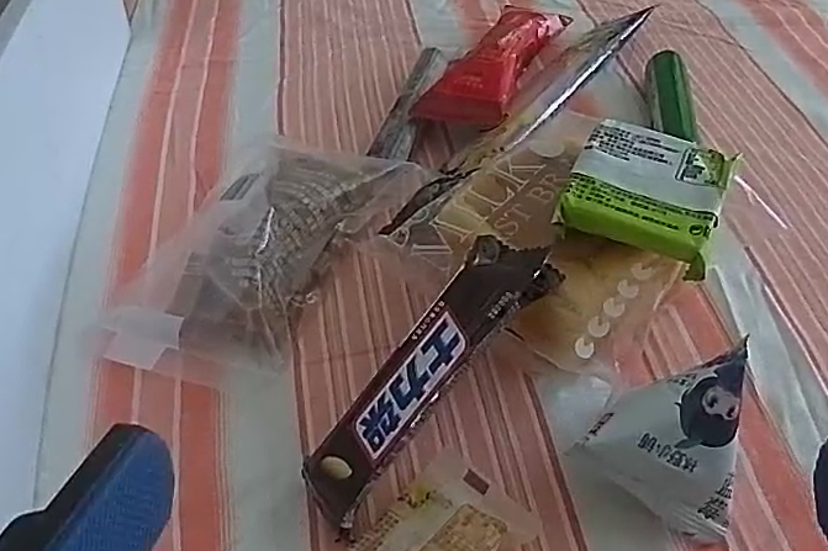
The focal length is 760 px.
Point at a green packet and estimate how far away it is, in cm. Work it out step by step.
Location: (647, 194)
Edge pixels: (574, 163), (719, 218)
Size in pixels = sqrt((719 - 574)^2 + (218 - 163)^2) = 155 px
Actual size ≈ 5.2 cm
Depth = focal length * actual size / size in pixels = 760 * 5.2 / 155 = 25.5 cm
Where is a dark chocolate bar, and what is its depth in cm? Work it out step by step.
Location: (427, 385)
Edge pixels: (318, 503), (530, 247)
Size in pixels = sqrt((530 - 318)^2 + (503 - 247)^2) = 332 px
Actual size ≈ 10.3 cm
Depth = focal length * actual size / size in pixels = 760 * 10.3 / 332 = 23.6 cm
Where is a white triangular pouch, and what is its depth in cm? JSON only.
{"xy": [671, 438], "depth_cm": 20.4}
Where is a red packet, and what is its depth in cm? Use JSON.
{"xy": [492, 64], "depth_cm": 36.5}
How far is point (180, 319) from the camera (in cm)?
26.1
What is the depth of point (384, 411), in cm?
21.6
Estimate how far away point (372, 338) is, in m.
0.278
